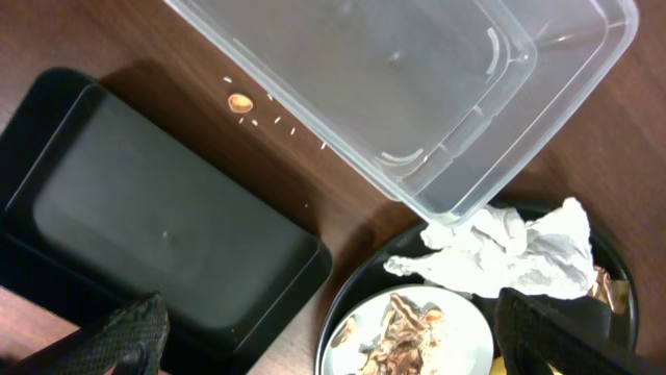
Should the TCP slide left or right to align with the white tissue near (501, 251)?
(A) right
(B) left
(A) right

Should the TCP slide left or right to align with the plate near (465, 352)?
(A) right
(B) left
(A) right

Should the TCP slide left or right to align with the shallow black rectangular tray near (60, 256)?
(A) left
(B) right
(A) left

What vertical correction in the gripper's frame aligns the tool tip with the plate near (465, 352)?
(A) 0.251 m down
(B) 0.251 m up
(A) 0.251 m down

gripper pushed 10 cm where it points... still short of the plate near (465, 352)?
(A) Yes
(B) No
(A) Yes

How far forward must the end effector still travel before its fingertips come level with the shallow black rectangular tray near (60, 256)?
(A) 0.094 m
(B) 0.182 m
(B) 0.182 m

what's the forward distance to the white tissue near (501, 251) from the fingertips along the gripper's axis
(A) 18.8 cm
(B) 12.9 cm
(A) 18.8 cm

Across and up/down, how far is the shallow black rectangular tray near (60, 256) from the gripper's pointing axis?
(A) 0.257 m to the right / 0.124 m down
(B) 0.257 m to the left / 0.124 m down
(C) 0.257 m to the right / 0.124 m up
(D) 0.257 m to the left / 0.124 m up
(B) 0.257 m to the left / 0.124 m down

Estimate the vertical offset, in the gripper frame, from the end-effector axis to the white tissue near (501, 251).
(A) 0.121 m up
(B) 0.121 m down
(B) 0.121 m down

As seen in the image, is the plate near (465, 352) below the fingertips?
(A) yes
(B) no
(A) yes

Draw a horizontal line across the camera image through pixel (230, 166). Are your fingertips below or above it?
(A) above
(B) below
(B) below

